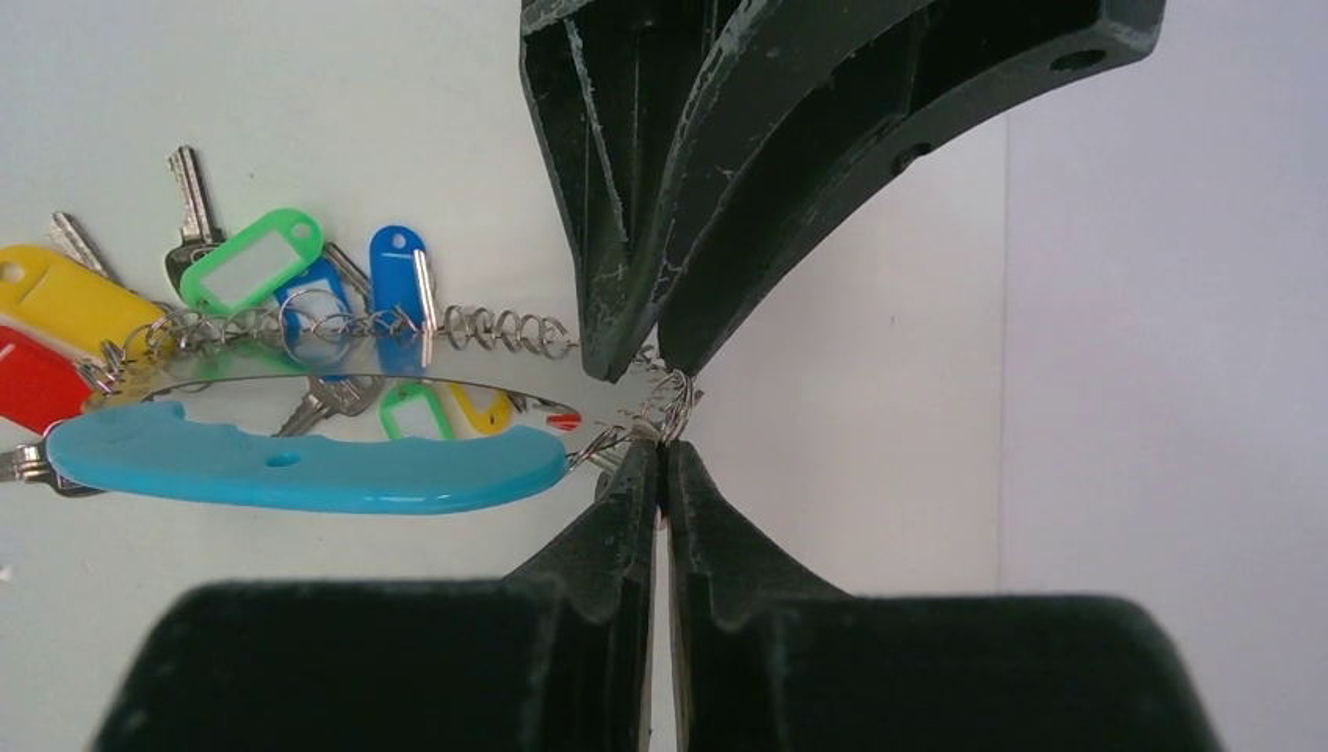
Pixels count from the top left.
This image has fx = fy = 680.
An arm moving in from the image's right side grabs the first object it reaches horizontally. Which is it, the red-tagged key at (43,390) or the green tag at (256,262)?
The green tag
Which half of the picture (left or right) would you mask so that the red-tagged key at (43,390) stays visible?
Right
